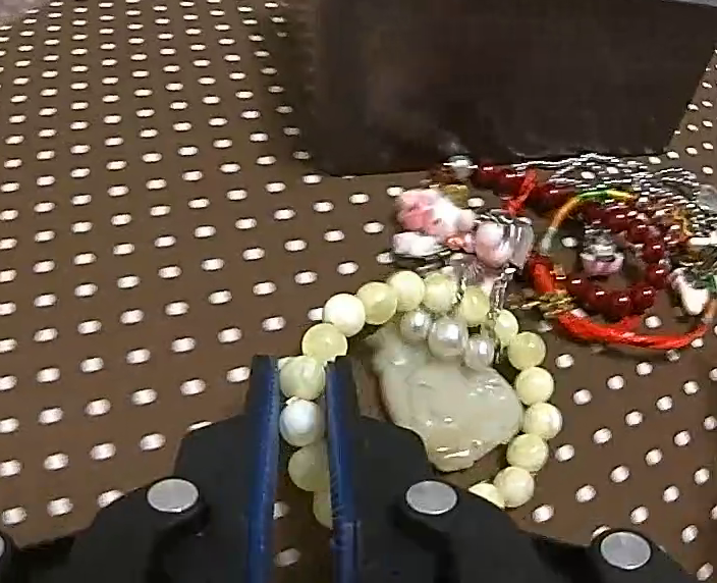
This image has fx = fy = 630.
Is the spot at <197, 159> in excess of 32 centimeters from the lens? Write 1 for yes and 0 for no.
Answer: 0
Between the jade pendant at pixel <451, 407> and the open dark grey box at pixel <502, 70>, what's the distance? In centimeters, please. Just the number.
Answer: 9.7
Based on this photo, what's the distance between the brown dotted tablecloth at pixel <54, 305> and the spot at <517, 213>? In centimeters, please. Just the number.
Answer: 13.8
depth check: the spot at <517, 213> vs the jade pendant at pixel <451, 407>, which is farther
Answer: spot at <517, 213>
